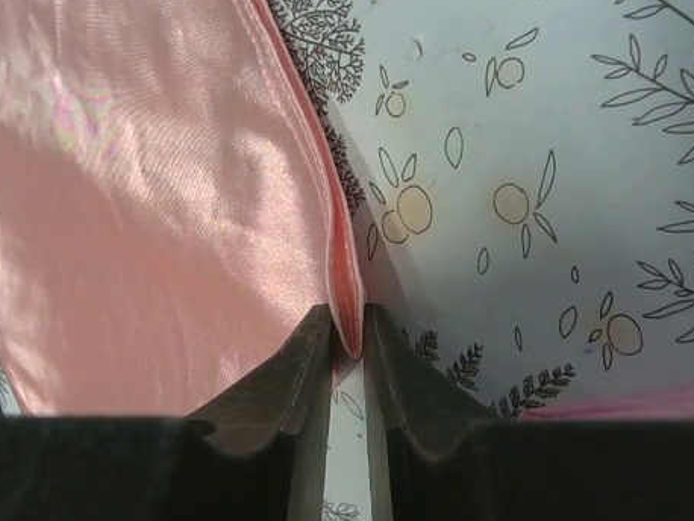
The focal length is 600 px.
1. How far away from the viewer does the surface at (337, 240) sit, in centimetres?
approximately 15.4 cm
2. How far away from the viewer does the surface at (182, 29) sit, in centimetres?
approximately 17.8 cm
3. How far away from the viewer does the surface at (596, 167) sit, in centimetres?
approximately 11.1 cm
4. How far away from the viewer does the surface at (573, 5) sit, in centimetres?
approximately 10.7 cm
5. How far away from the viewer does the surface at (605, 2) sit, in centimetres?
approximately 10.4 cm
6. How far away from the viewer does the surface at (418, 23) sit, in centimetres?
approximately 12.8 cm
